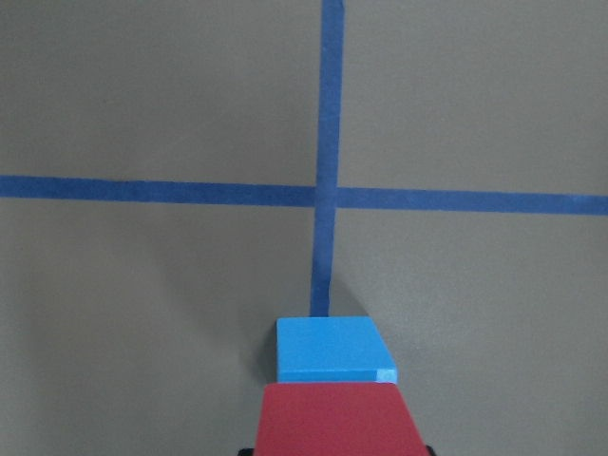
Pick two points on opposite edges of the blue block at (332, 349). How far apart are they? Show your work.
True size ≈ 4.8 cm
Opposite edges: (276, 349), (387, 349)
Size in pixels = 387 − 276 = 111 px
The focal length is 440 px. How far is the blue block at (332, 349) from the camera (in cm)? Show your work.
Depth = focal length × true size / size in pixels = 440 × 4.8 / 111 = 19.0 cm
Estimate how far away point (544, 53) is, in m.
0.201
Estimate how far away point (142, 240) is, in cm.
20.9
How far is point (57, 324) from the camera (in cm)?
21.6
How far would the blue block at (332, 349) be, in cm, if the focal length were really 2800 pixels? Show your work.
Depth = focal length × true size / size in pixels = 2800 × 4.8 / 111 = 121.1 cm
